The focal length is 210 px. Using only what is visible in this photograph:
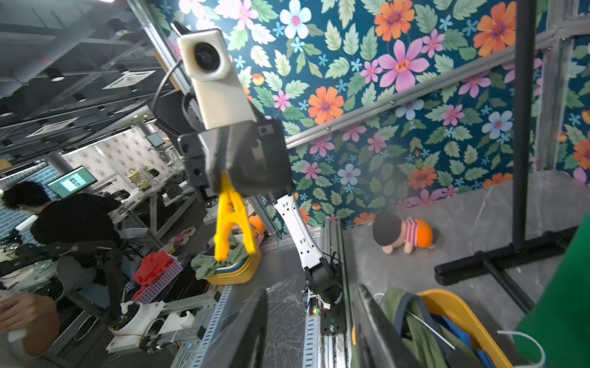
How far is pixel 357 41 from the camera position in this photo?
605mm

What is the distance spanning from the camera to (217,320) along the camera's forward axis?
0.738m

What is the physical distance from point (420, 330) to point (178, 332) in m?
0.795

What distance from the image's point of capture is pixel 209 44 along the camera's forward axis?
17.7cm

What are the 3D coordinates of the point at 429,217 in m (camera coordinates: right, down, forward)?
(0.442, 0.127, 0.734)

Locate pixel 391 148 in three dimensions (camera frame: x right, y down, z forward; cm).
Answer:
(31.8, -10.6, 75.4)

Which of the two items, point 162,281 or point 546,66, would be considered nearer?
point 546,66

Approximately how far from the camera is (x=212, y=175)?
15.0 centimetres

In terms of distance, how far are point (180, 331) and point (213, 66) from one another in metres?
0.899

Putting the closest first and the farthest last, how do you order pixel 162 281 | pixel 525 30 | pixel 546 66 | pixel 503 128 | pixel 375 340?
1. pixel 375 340
2. pixel 525 30
3. pixel 546 66
4. pixel 503 128
5. pixel 162 281

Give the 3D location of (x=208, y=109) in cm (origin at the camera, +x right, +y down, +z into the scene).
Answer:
(-9.4, -6.4, 20.1)

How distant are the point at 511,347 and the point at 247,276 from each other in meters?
0.759

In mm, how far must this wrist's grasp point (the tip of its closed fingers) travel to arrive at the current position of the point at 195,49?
198

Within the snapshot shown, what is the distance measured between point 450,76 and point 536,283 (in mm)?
535

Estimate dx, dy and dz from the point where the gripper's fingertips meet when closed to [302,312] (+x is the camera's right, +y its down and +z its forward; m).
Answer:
(-0.006, 0.331, 0.538)

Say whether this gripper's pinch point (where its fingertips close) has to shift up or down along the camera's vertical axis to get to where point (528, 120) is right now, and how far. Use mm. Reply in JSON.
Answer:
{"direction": "up", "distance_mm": 145}

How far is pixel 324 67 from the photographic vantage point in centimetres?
64.4

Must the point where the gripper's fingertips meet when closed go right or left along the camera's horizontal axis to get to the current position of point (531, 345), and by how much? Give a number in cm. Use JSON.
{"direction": "right", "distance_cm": 36.9}

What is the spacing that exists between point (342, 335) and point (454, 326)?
0.823 ft

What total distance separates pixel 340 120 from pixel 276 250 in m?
0.583

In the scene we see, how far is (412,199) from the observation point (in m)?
0.847

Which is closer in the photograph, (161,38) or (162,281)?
(161,38)

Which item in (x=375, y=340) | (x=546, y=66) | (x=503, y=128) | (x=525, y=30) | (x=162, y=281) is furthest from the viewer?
(x=162, y=281)

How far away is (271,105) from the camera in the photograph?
705 millimetres

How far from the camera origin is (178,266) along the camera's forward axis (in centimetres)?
139.7

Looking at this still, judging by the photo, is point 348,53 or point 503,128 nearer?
point 348,53

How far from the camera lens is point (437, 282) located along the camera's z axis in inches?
21.72
